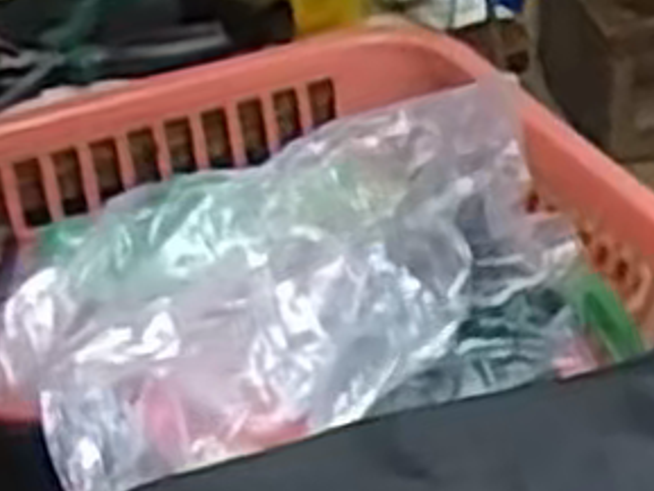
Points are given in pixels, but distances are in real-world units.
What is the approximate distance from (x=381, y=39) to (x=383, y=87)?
30mm

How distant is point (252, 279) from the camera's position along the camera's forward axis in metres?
0.781

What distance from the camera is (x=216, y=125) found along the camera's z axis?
0.896 metres

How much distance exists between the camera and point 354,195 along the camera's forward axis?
80.5 cm

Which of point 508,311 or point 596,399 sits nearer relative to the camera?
point 596,399

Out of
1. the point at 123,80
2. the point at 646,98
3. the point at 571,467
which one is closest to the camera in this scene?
the point at 571,467

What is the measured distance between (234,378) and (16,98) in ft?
0.860

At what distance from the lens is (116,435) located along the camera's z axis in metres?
0.700

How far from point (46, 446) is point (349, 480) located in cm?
15.7

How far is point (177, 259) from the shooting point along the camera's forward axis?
2.624 ft

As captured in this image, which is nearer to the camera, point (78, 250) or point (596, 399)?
point (596, 399)

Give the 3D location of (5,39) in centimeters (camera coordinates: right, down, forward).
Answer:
(-18.3, -11.7, 94.1)

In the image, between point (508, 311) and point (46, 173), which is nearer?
point (508, 311)

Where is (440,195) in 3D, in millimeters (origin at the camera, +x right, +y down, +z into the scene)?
(50, -22, 738)

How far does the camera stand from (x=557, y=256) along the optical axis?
76.5 cm

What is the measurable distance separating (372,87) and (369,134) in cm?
9.9

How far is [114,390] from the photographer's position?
70.9 centimetres

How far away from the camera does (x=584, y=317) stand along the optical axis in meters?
0.773

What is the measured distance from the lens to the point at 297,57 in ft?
2.966

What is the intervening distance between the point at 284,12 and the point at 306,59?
0.098 feet

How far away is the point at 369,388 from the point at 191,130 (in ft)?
0.733

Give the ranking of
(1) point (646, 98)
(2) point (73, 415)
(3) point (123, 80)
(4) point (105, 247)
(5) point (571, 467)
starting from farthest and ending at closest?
(1) point (646, 98) → (3) point (123, 80) → (4) point (105, 247) → (2) point (73, 415) → (5) point (571, 467)

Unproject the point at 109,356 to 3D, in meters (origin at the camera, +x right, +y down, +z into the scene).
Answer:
(-0.095, 0.048, 0.713)
